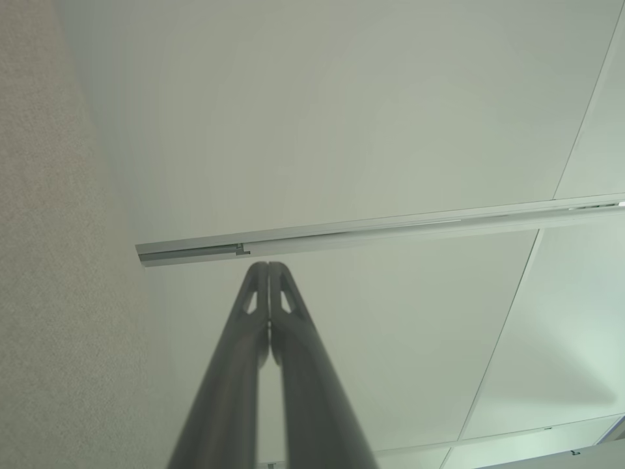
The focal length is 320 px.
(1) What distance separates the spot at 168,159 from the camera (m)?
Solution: 0.624 m.
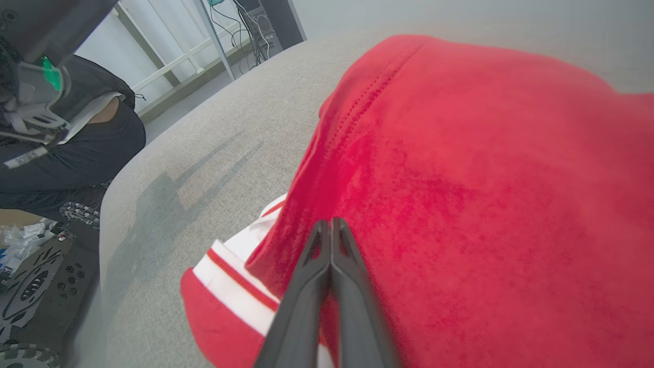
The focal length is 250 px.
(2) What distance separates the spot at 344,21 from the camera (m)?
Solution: 0.725 m.
